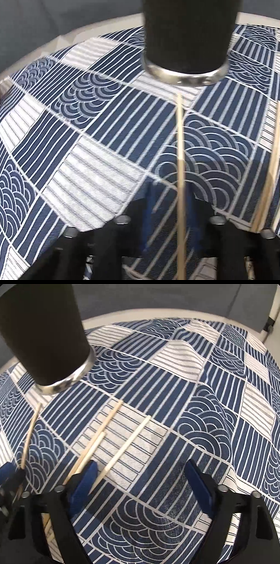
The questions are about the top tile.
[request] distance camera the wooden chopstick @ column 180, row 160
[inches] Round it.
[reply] 5 in
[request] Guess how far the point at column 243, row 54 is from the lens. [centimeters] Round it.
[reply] 20 cm
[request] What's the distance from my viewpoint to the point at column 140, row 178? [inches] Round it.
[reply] 5 in
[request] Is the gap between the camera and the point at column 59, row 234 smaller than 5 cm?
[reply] no
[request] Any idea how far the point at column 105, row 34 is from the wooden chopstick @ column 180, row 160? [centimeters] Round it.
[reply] 26 cm
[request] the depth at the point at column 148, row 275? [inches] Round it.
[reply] 4 in
